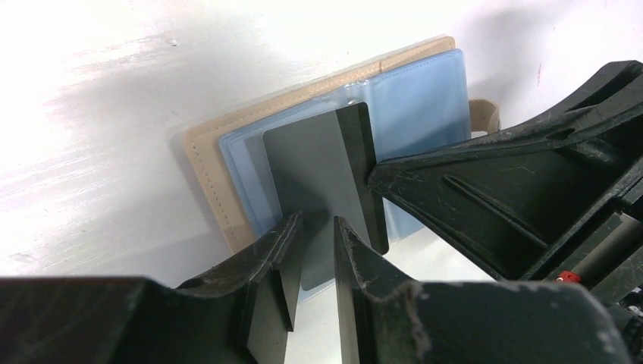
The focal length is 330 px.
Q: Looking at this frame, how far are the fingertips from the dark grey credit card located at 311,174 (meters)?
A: 0.023 m.
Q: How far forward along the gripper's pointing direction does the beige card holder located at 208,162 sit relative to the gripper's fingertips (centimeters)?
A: 1.1 cm.
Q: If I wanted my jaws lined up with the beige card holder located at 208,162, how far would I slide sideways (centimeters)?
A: Left 4.4 cm.
